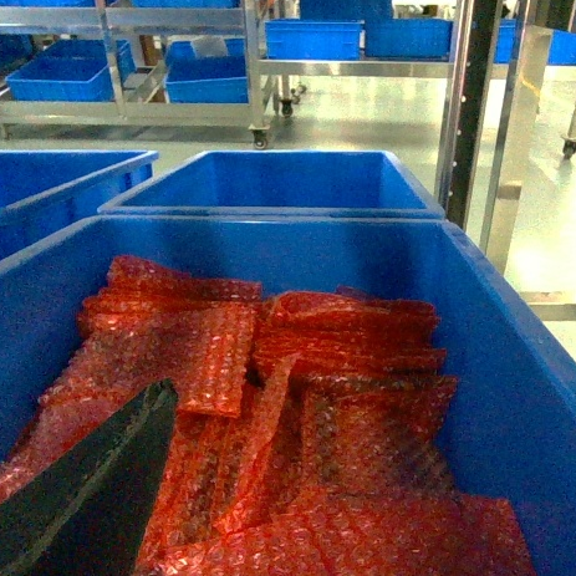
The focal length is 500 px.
what's the forward distance to the red bubble wrap located at (198, 348) from the fingertips along the tool axis
A: 32.6 centimeters
B: 21.4 centimeters
Answer:
B
Gripper needs to go left or right to reach the red bubble wrap located at (198, 348)?
A: left
B: right
Answer:
A
